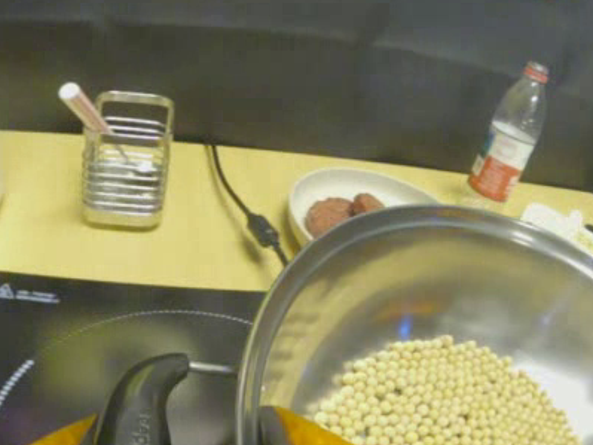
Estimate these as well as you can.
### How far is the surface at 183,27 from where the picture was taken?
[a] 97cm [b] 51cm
b

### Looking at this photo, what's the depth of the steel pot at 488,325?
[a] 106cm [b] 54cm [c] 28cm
c

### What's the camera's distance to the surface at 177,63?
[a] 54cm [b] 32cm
a

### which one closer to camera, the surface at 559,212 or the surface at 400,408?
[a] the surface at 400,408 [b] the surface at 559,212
a

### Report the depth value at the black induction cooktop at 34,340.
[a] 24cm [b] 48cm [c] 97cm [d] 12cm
a

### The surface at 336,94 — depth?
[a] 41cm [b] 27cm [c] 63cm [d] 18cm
c

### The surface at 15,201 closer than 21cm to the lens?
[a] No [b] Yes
a

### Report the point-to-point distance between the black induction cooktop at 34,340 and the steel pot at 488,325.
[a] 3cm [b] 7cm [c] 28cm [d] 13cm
c

